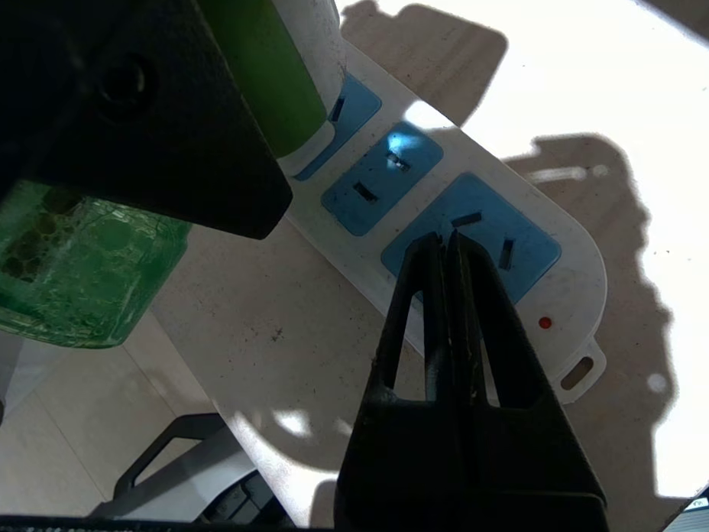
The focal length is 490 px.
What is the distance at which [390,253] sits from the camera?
13.1 cm

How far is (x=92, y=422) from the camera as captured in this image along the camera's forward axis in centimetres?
106.5

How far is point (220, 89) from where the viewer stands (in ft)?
0.24

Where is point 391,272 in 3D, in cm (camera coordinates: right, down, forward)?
(1.0, 0.2, 12.9)

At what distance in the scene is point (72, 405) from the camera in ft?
3.58

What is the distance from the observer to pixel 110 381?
1066 millimetres

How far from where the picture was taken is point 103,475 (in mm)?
1033

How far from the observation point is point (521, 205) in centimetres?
12.6

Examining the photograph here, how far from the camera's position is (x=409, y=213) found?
13.2 centimetres

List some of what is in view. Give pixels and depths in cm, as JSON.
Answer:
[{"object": "power strip", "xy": [460, 224], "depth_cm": 12.7}]

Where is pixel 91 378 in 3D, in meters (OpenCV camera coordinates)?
(-0.561, 0.241, 1.085)
